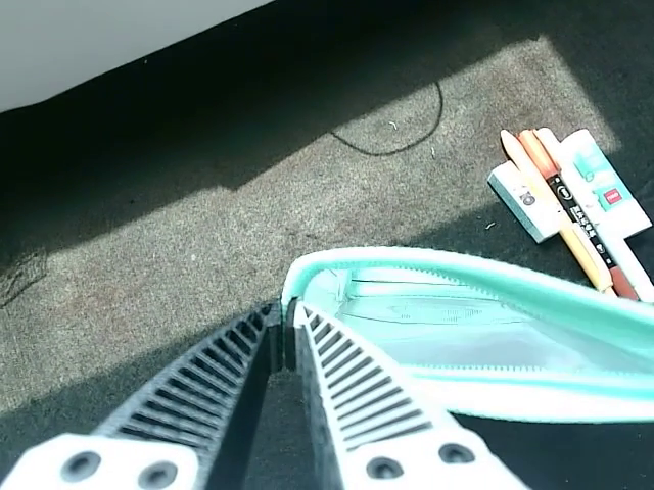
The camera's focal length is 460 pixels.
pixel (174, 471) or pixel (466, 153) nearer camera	Pixel (174, 471)
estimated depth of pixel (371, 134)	33.4cm
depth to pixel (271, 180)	33.0cm
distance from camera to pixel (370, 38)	34.9cm
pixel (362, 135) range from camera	33.4cm
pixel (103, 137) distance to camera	34.2cm
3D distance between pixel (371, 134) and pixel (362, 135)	0.7cm
